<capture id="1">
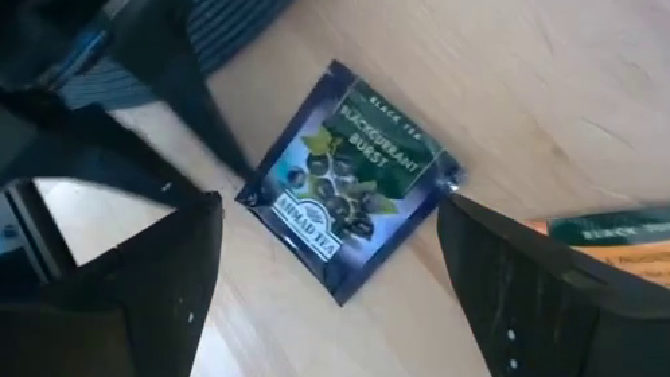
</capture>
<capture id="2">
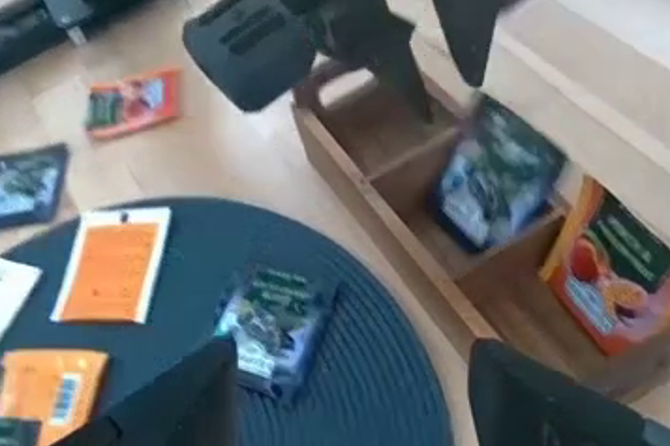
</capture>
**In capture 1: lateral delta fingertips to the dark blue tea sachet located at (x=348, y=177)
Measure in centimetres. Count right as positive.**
+0.8

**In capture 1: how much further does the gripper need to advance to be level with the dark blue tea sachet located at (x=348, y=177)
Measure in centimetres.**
4.8

